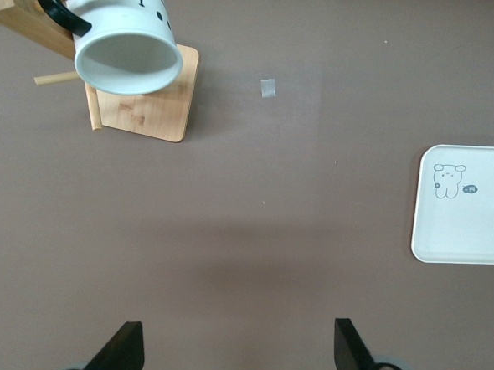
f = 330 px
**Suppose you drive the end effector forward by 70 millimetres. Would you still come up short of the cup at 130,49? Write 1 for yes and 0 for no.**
1

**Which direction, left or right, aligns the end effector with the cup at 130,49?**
left

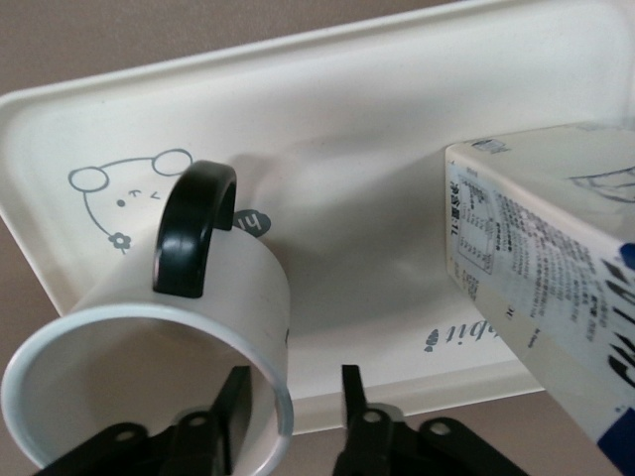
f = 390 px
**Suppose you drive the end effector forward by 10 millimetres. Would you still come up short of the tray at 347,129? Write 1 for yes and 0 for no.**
1

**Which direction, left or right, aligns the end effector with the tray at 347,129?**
right

